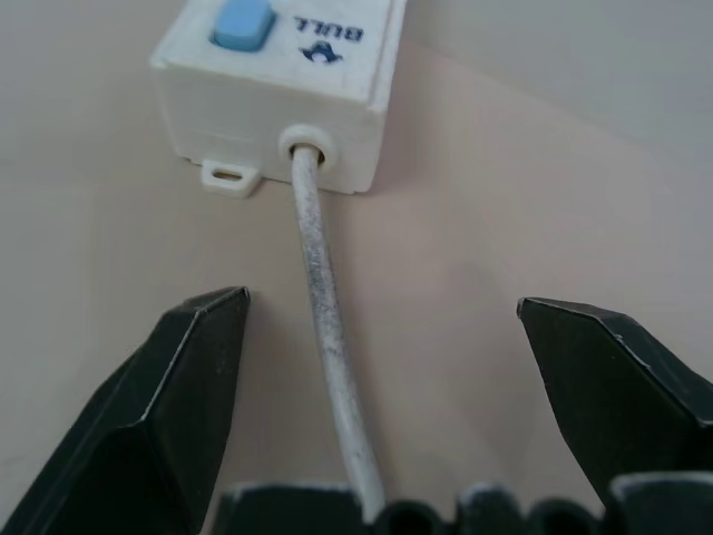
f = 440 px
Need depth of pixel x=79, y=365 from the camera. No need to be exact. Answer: 0.09 m
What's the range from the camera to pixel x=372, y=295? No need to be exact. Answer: 0.11 m
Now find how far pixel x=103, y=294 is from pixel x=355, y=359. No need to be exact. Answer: 0.06 m
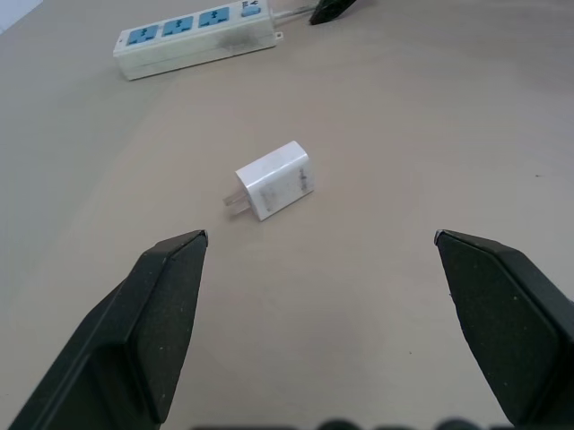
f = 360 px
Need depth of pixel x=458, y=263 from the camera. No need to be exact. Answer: 0.09 m
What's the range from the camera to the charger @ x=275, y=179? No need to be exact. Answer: 0.22 m
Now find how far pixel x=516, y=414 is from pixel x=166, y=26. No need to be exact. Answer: 0.42 m
